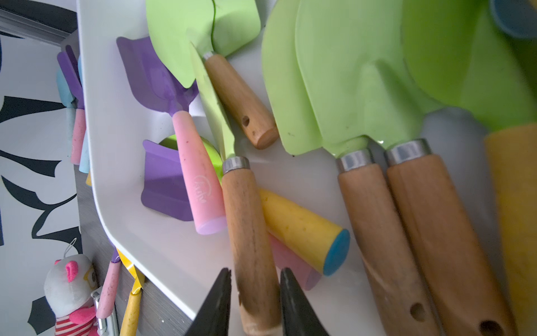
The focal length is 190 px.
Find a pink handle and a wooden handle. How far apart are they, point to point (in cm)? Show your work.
Pink handle: at (204, 189), depth ≈ 12.8 cm
Wooden handle: at (241, 102), depth ≈ 12.8 cm
Offset in the image plane ≈ 6.1 cm
Depth offset = 12.8 − 12.8 = 0.0 cm
Total distance = √(offset in the image plane² + depth offset²) = √(6.1² + 0.0²) = 6.1 cm
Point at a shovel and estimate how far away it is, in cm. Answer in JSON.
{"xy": [461, 60], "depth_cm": 7.6}
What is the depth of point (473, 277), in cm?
7.2
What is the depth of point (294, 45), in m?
0.10
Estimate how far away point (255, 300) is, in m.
0.08
